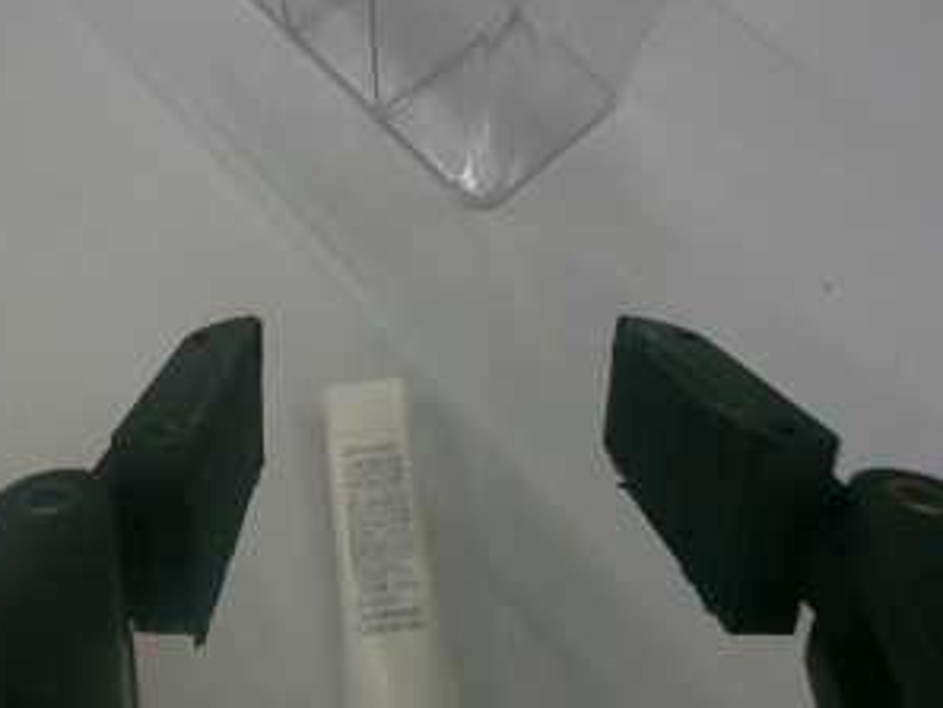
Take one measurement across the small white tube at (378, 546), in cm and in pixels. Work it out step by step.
True size: about 2.0 cm
Edge pixels: (337, 549), (426, 543)
Size in pixels = sqrt((426 - 337)^2 + (549 - 543)^2) = 89 px
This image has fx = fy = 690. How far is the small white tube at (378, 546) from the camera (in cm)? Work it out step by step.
Distance from the camera = focal length * true size / size in pixels = 690 * 2.0 / 89 = 15.5 cm
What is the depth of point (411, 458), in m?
0.159
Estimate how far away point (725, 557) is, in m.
0.074
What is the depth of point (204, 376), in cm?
8.3
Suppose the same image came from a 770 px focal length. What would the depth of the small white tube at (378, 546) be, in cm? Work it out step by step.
Distance from the camera = focal length * true size / size in pixels = 770 * 2.0 / 89 = 17.3 cm
